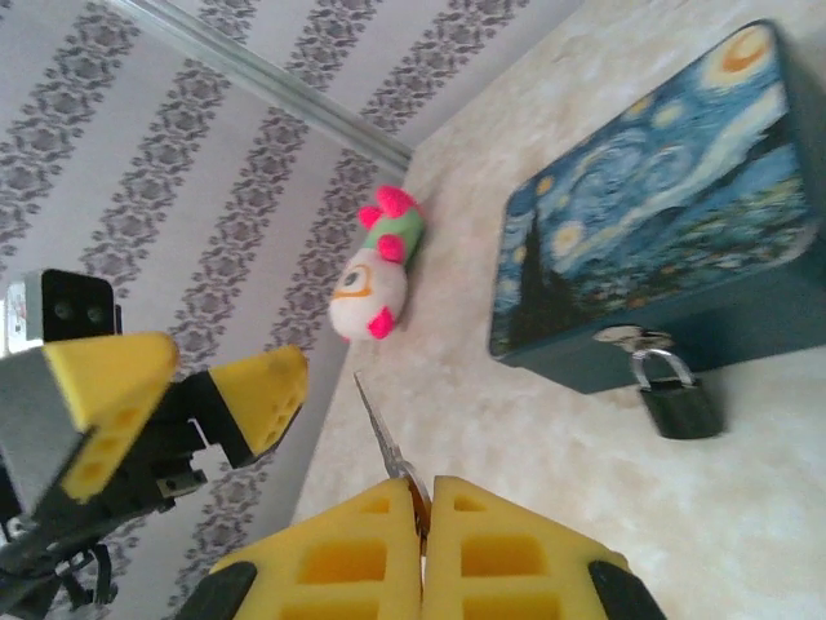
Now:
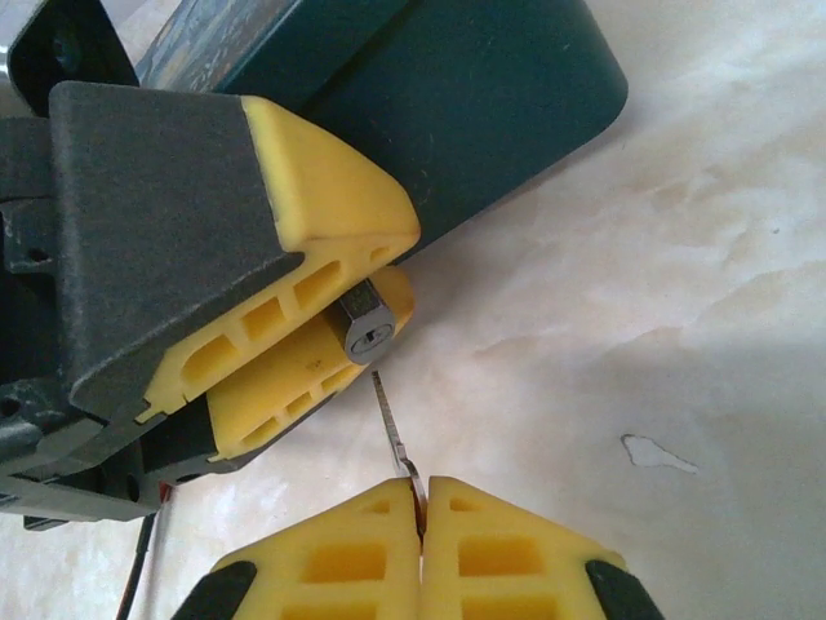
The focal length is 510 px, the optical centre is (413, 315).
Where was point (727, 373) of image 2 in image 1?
out of view
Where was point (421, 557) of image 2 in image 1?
on the gripper
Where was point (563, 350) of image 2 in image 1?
out of view
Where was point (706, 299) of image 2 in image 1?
out of view
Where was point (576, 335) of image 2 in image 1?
out of view
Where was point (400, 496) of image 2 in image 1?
on the gripper
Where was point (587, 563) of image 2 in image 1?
on the gripper
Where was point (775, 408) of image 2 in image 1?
out of view
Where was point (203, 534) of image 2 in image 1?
hidden
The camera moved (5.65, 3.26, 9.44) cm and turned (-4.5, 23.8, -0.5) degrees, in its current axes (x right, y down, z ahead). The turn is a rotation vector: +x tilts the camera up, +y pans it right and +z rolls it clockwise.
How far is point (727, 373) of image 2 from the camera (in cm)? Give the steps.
Same point in image 1: out of view, so can't triangulate
Estimated depth ≈ 11.3 cm
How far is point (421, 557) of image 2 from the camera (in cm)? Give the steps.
Same point in image 1: it moves with the camera, so can't triangulate
Estimated depth ≈ 6.6 cm
